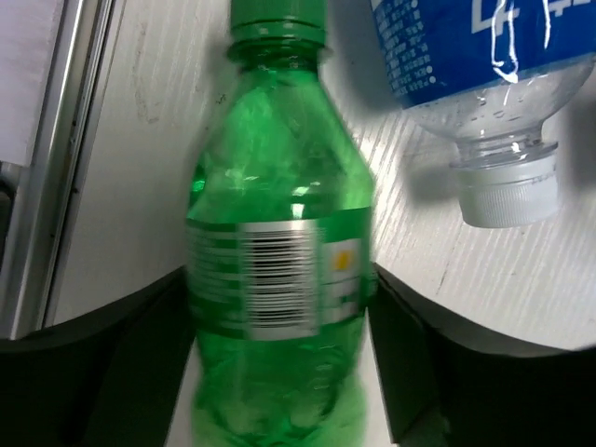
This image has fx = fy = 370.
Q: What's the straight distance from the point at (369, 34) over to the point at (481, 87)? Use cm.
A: They're about 6.4 centimeters apart.
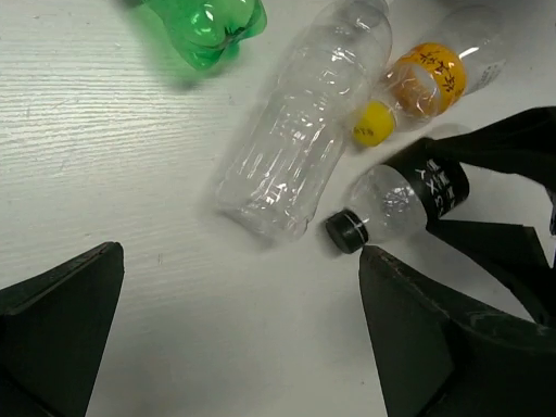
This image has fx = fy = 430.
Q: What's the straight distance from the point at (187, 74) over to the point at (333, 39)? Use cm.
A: They're about 10.4 centimeters apart.
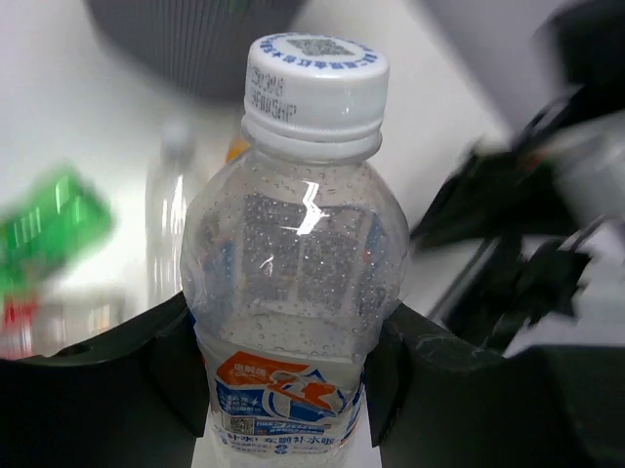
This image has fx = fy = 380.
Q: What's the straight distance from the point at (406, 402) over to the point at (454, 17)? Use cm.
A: They're about 71.3 centimeters apart.
